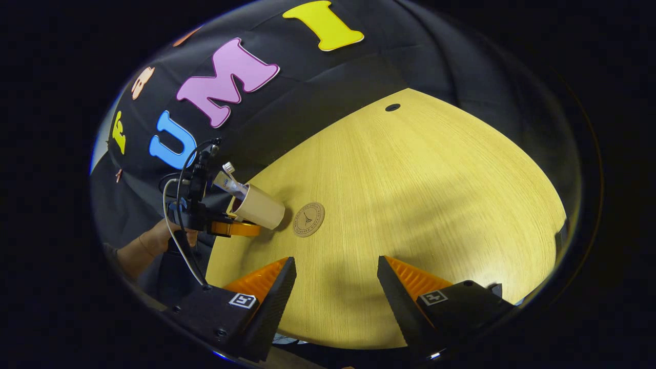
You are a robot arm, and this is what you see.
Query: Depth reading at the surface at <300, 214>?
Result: 14.9 inches
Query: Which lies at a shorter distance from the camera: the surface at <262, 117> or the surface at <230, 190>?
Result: the surface at <230, 190>
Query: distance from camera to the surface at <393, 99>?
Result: 19.2 inches
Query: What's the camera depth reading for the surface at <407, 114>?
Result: 15.1 inches
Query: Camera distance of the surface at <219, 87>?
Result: 15.2 inches
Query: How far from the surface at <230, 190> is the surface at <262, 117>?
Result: 15.8 inches
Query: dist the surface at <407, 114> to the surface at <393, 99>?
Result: 6.7 inches
